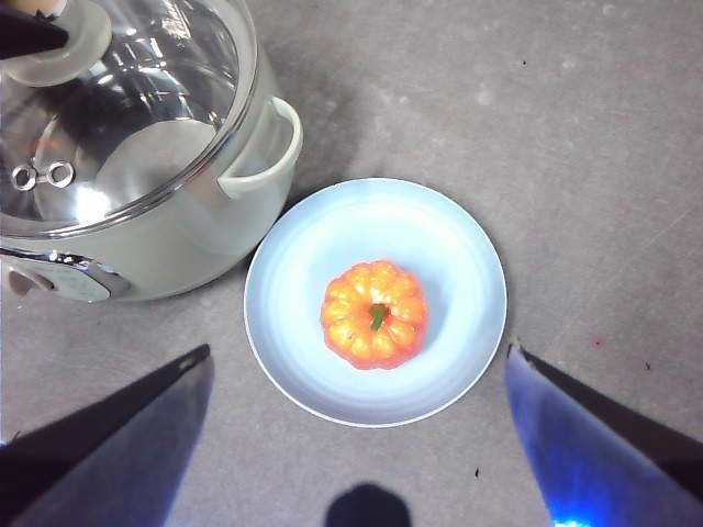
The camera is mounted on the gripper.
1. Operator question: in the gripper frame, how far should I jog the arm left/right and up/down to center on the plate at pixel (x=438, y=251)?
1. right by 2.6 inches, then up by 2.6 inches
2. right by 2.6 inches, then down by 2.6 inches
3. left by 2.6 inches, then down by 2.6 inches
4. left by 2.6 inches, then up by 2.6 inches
2.
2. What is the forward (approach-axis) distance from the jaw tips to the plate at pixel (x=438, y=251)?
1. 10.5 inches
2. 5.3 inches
1.
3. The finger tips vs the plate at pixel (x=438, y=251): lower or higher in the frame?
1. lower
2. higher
1.
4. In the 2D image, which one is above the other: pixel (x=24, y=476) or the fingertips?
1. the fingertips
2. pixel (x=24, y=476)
1.
